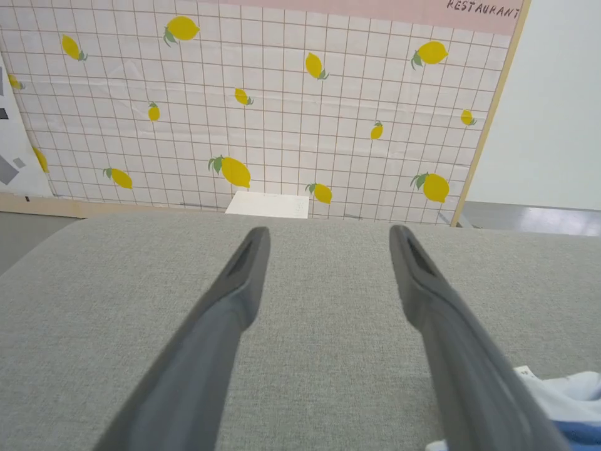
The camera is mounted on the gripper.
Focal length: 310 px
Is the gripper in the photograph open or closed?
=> The gripper is open.
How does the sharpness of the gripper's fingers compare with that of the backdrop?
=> The gripper's fingers appear blurred, whereas the backdrop is noticeably sharper.
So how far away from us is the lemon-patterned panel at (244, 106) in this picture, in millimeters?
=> 781 millimetres
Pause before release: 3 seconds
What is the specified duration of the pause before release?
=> The specified pause before release is 3 seconds.
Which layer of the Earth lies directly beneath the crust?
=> The mantle lies directly beneath the Earth's crust.
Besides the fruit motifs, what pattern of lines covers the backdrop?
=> A grid of squares
